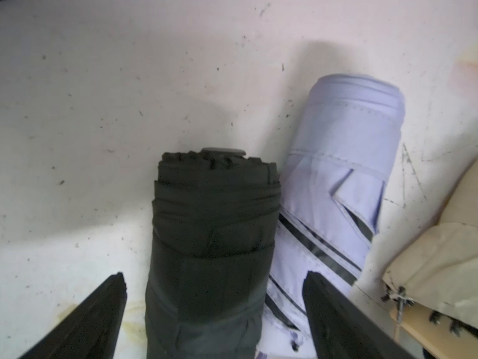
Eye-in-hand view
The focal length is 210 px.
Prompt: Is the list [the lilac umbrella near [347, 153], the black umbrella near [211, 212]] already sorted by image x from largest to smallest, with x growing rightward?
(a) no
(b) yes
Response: (b)

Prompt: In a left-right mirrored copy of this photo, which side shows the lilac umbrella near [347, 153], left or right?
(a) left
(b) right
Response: (a)

